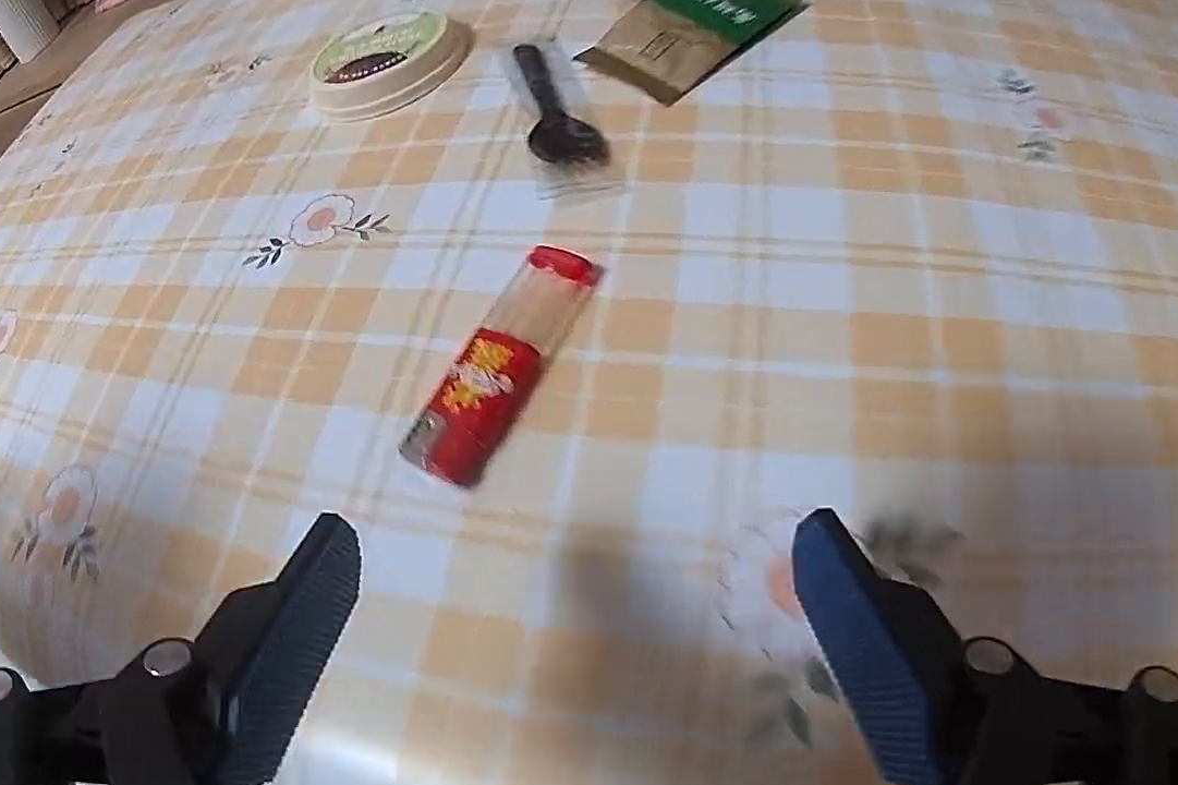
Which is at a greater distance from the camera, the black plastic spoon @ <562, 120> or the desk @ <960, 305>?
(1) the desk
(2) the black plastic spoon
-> (2) the black plastic spoon
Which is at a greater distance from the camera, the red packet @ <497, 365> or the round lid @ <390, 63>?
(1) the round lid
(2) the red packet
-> (1) the round lid
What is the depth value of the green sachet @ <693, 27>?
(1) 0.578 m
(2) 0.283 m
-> (2) 0.283 m
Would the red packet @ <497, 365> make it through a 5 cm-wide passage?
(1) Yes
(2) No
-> (1) Yes
